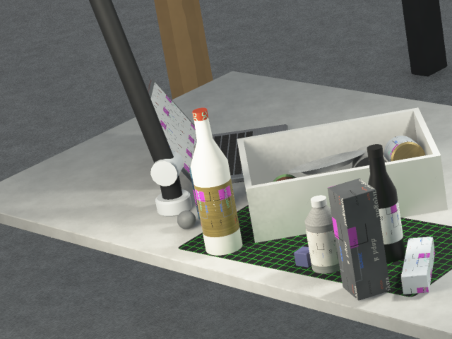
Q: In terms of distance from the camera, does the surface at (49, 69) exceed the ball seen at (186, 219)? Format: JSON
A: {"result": true}
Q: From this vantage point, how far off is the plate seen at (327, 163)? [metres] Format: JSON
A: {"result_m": 3.97}
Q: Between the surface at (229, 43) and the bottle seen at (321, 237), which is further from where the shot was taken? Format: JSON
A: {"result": "surface at (229, 43)"}
